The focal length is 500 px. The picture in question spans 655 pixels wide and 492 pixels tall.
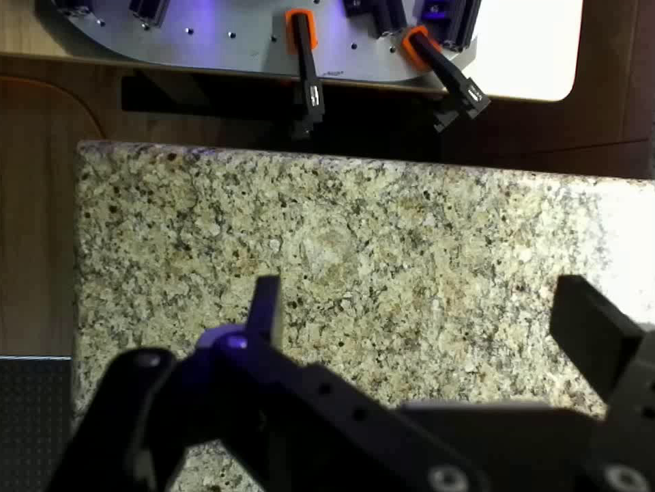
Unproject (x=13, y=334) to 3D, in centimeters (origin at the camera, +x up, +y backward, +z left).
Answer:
(-22.7, -128.6, 80.7)

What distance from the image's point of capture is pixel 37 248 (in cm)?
126.6

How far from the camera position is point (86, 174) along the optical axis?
436 millimetres

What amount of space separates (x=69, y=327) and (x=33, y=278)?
0.154 metres

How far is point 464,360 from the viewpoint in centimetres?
50.2

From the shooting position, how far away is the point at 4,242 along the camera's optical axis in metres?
1.255

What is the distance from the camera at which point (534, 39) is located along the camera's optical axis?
21.23 inches

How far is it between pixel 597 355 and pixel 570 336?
0.052 ft

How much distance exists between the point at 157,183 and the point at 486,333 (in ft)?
1.135

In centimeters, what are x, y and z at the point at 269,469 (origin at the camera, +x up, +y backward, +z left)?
(-4.5, -10.0, 1.2)

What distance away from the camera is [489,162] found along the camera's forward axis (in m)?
0.935

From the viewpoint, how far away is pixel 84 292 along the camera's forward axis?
446 millimetres

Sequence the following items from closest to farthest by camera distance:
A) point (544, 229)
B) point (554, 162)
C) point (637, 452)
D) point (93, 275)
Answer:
point (637, 452)
point (93, 275)
point (544, 229)
point (554, 162)

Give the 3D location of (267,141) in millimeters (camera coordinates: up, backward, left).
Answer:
(271, -1301, 157)

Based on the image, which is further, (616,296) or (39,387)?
(39,387)

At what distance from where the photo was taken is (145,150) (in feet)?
1.453

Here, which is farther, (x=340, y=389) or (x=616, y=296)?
(x=616, y=296)

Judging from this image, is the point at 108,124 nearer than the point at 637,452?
No

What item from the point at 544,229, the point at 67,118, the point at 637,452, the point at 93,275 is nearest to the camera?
the point at 637,452

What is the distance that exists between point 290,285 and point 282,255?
0.099ft

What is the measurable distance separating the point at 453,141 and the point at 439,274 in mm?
682

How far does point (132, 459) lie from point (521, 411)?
2.77 inches

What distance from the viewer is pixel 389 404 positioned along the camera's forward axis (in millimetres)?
496
